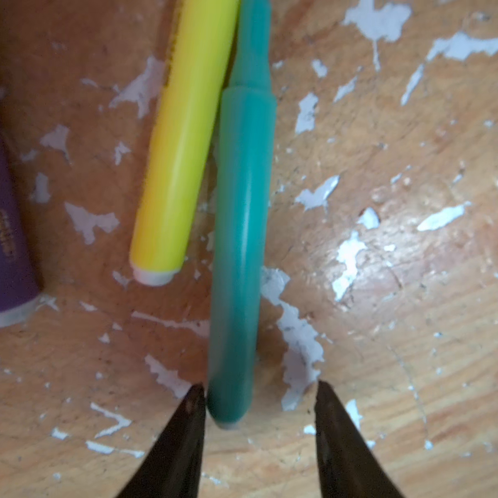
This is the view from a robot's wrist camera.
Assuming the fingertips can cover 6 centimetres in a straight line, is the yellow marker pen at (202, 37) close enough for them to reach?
no

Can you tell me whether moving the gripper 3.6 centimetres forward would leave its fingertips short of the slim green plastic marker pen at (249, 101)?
no

